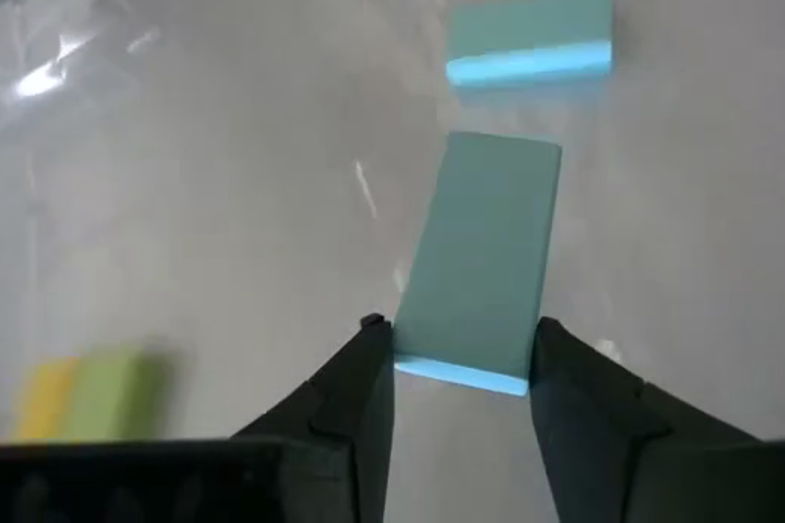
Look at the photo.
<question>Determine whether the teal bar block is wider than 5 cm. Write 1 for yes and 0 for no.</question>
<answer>0</answer>
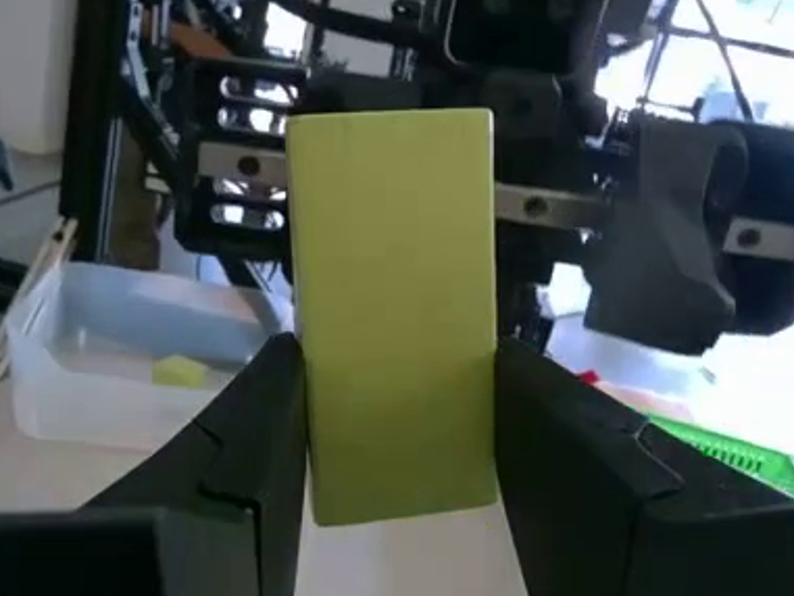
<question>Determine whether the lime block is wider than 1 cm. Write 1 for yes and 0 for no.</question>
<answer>1</answer>
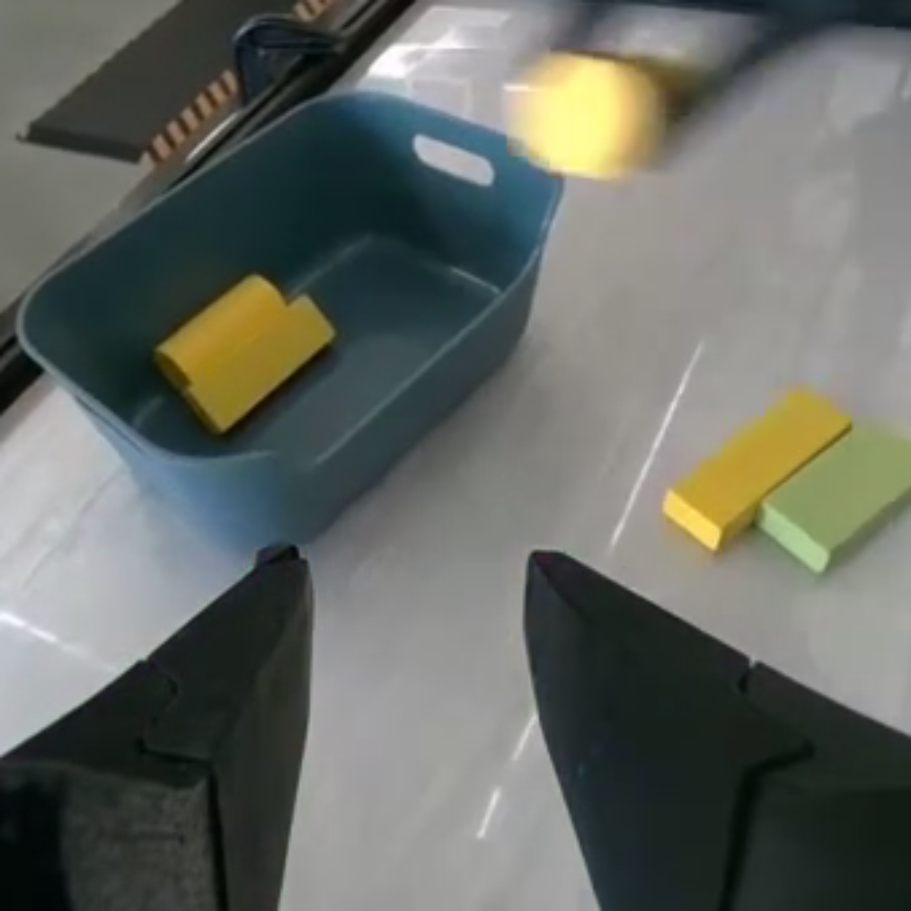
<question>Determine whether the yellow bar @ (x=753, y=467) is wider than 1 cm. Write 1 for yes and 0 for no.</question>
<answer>1</answer>
